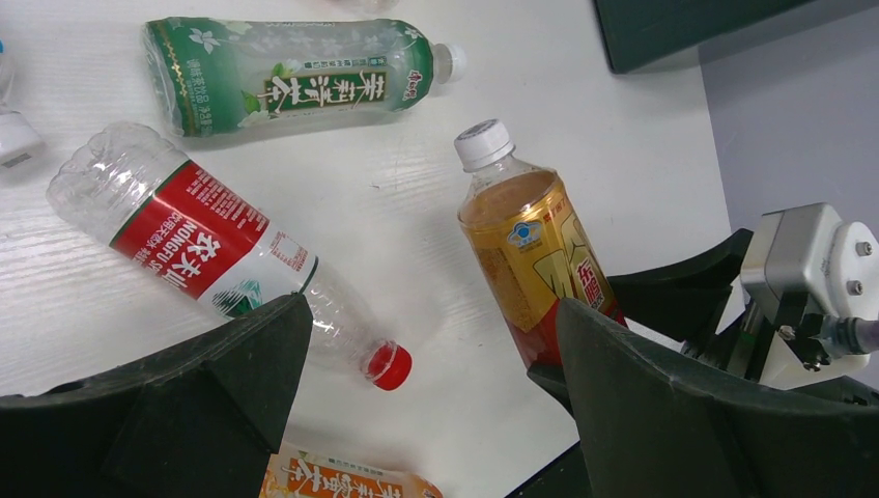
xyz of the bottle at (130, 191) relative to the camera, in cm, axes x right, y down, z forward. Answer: (-15.4, -3.1, 21.7)
